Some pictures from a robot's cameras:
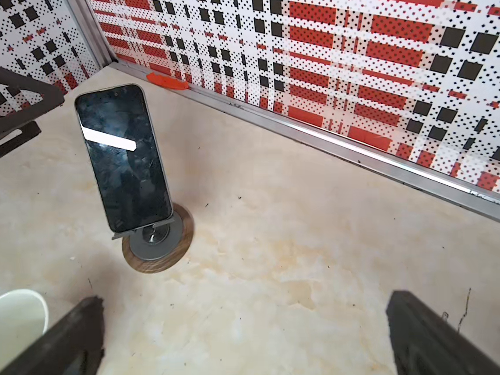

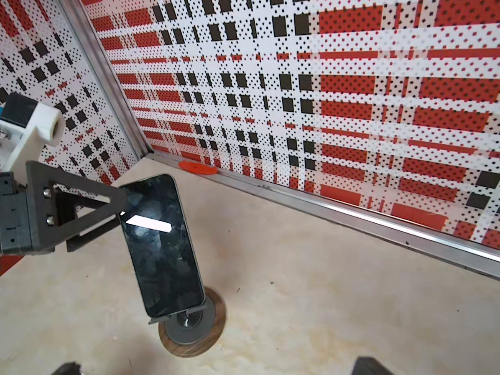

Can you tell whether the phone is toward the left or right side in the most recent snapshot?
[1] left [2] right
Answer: [1]
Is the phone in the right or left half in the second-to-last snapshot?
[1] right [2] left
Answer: [2]
